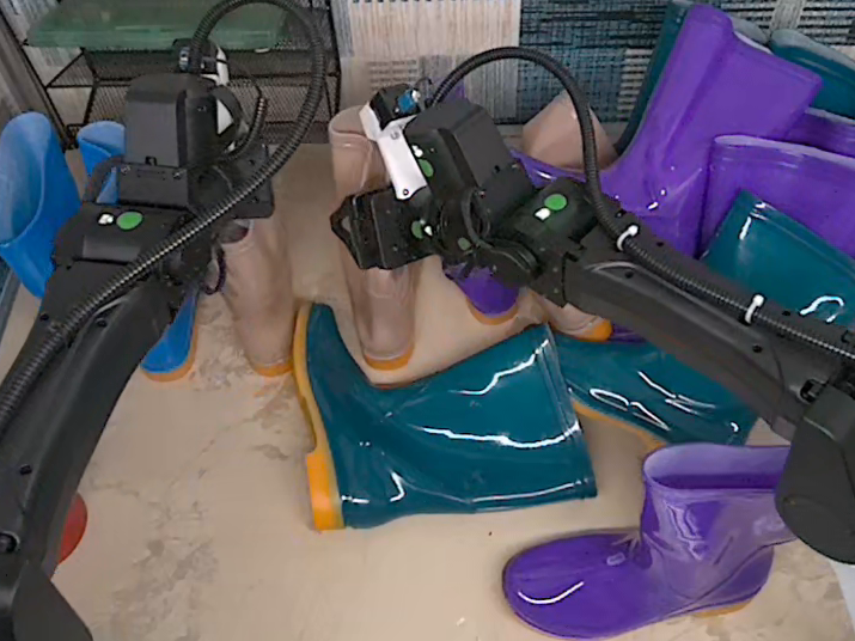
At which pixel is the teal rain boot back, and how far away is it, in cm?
(843, 85), 92.5 cm
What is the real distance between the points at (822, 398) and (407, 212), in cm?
36.1
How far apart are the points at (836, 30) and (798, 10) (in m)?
0.065
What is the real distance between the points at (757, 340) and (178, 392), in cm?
66.8
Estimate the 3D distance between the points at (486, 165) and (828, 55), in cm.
47.3
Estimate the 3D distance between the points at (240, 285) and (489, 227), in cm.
28.3
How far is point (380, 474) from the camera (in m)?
0.870
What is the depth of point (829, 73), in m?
0.927
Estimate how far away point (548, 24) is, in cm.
114.9
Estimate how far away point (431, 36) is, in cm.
116.4
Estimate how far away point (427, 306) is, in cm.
105.8
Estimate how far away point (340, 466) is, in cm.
85.6
